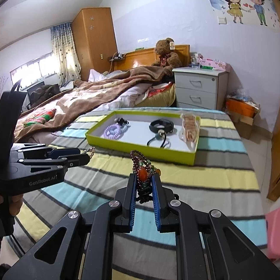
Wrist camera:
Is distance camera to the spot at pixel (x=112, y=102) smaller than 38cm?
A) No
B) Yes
A
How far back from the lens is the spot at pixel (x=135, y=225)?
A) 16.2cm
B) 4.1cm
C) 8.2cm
A
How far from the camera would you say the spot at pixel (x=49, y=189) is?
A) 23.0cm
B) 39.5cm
A
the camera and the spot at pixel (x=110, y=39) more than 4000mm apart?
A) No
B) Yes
A
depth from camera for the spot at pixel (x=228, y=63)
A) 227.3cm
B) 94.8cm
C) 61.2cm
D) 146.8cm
B
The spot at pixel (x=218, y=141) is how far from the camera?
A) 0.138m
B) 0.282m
B
